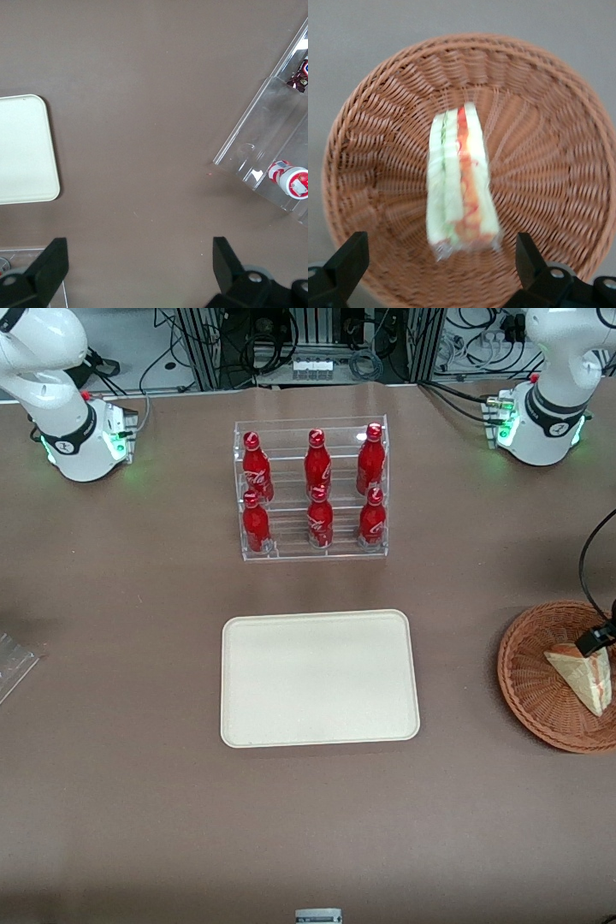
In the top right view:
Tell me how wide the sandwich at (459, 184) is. Approx. 50 millimeters
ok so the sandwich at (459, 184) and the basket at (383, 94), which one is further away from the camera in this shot The basket
